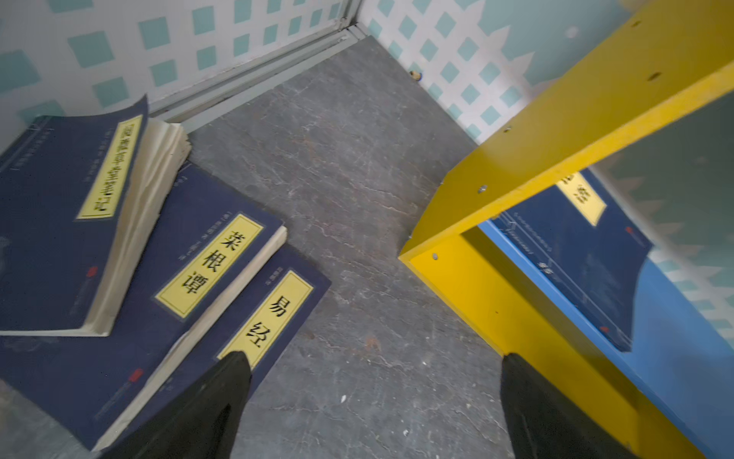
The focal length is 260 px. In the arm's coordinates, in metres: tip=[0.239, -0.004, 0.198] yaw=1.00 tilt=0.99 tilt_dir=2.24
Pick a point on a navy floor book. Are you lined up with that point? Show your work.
Navy floor book: at (263, 318)
Going straight down, the gripper lands at: (280, 361)
Offset right in the image ≈ -0.022 m
Offset up in the image ≈ 0.035 m
Image right, in the arm's axes = (cos(yaw), sin(yaw)) = (cos(1.00), sin(1.00)) = (0.540, 0.841)
Image up, in the arm's axes = (-sin(yaw), cos(yaw)) = (-0.841, 0.540)
Move = offset right × image right + offset up × image up = -0.022 × (0.540, 0.841) + 0.035 × (-0.841, 0.540) = (-0.041, 0.000) m
Target = tip + move = (0.239, -0.004) + (-0.041, 0.000) = (0.198, -0.004) m
Length of the move = √((-0.041)² + 0.000²) = 0.041 m
Lined up (within 0.02 m)? 0.041 ≥ 0.02, so no
